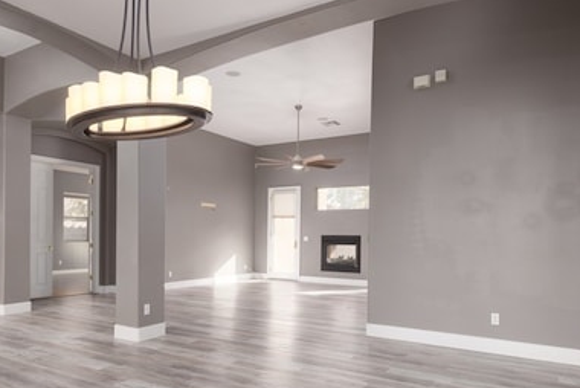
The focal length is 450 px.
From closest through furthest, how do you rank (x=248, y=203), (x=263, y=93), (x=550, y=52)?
1. (x=550, y=52)
2. (x=263, y=93)
3. (x=248, y=203)

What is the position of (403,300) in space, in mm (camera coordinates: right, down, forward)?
(1262, 1193, 4892)

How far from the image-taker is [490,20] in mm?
4750

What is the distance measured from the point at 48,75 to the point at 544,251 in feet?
19.3

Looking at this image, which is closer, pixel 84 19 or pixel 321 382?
pixel 321 382

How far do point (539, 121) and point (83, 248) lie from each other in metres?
7.96

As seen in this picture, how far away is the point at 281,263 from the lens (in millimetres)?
11675

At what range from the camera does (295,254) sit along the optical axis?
37.4 ft

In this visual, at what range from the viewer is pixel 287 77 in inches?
277

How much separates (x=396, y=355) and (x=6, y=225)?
216 inches

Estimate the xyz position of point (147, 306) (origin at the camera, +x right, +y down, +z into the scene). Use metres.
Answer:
(-1.57, 1.24, 4.75)

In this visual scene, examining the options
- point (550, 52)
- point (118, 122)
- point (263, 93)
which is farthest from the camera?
point (263, 93)

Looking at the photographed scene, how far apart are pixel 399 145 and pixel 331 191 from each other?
19.7 feet

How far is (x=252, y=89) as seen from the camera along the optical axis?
7636 mm

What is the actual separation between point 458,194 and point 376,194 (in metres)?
0.90

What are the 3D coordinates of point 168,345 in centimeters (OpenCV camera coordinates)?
(-126, 158, 445)

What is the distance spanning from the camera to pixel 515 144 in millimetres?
4486

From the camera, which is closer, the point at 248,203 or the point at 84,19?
the point at 84,19

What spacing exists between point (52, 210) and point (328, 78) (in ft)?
17.9

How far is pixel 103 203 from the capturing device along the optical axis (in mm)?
9001

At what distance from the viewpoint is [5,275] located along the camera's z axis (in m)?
6.08

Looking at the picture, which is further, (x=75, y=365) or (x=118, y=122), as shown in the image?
(x=75, y=365)

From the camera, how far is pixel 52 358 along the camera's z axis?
3920mm
